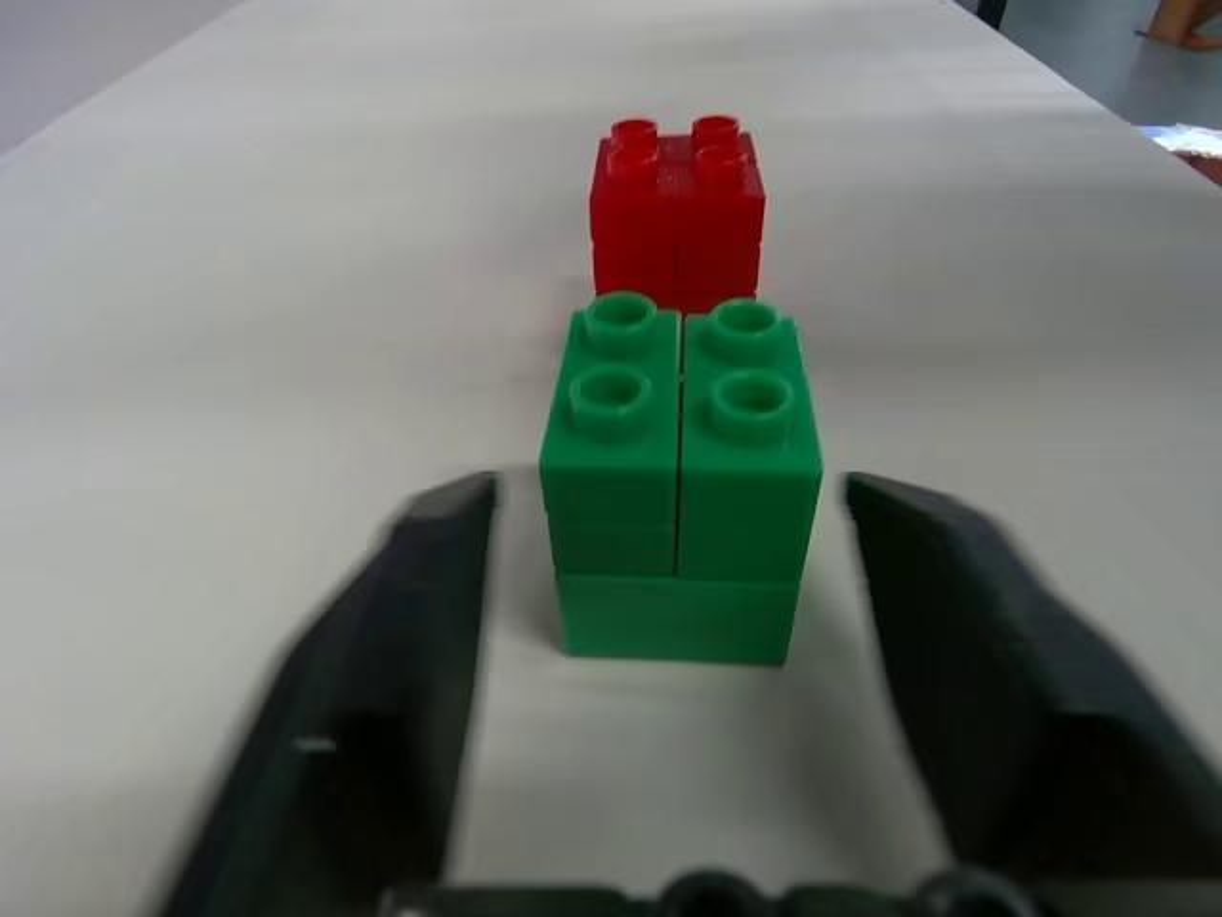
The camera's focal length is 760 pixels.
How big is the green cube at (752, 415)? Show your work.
True size: about 3.8 cm
Edge pixels: (747, 579), (756, 302)
Apparent size = sqrt((756 - 747)^2 + (579 - 302)^2) = 277 px
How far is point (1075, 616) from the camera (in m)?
0.069
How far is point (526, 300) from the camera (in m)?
0.176
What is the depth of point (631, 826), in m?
0.087
